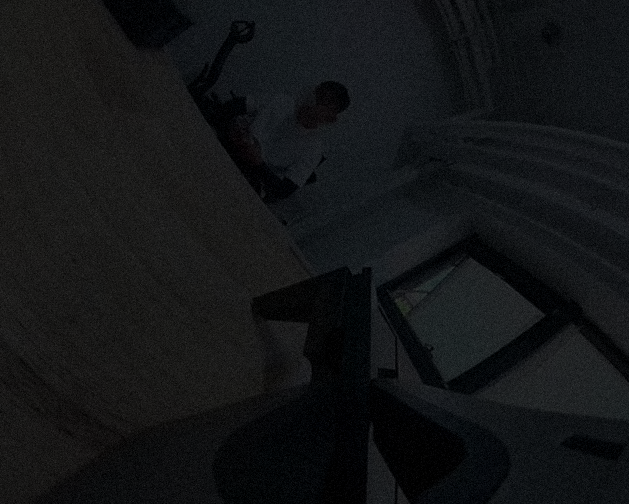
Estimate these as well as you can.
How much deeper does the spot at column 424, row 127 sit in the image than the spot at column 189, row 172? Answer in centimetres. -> 149.1cm
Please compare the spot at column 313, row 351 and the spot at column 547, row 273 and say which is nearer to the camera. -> The spot at column 313, row 351
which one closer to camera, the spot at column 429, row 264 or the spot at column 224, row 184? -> The spot at column 224, row 184
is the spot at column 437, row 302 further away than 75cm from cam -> Yep
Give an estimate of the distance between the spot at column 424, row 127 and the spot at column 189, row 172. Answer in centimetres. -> 212.0cm
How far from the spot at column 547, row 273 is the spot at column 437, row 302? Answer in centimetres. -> 79.3cm
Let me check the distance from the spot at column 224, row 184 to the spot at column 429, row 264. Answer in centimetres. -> 151.2cm
